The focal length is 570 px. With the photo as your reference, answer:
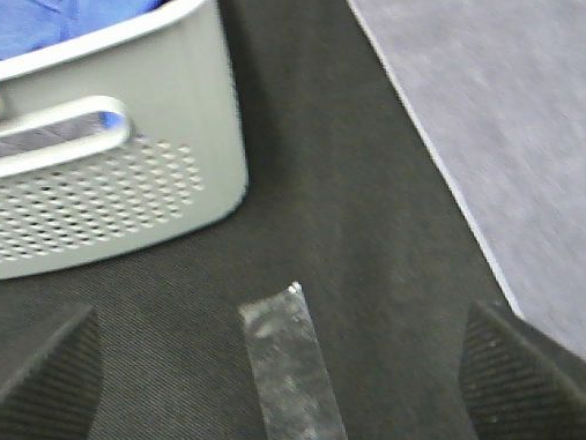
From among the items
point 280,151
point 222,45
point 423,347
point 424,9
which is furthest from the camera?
point 424,9

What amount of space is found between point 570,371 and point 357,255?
0.30m

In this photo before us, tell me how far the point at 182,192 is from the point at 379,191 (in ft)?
0.49

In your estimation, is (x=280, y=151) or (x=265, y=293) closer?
(x=265, y=293)

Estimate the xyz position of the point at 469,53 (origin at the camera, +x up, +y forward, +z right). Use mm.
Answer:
(146, 499, 155)

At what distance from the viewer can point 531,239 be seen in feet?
1.29

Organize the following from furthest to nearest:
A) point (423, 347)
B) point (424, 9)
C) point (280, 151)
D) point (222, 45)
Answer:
1. point (424, 9)
2. point (280, 151)
3. point (423, 347)
4. point (222, 45)

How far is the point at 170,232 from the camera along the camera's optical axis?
0.40 meters

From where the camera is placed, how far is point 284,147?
0.46 metres

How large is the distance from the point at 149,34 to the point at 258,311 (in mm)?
194

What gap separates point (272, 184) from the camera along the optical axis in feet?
1.43

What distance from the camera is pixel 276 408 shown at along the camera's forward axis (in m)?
0.35

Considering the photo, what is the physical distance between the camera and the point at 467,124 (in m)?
0.46

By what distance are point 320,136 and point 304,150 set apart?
0.062ft

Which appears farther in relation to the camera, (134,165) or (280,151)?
(280,151)

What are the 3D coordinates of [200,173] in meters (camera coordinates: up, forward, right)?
(0.029, 0.360, -0.059)

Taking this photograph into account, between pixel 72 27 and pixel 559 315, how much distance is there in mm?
417

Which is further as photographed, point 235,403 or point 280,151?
point 280,151

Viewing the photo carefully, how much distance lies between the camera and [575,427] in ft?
0.27

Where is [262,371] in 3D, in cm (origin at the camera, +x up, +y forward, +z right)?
(-9.4, 35.9, -1.9)

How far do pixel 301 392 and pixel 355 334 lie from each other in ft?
0.16

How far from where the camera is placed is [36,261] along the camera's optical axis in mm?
385

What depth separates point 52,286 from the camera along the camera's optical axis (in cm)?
40.1
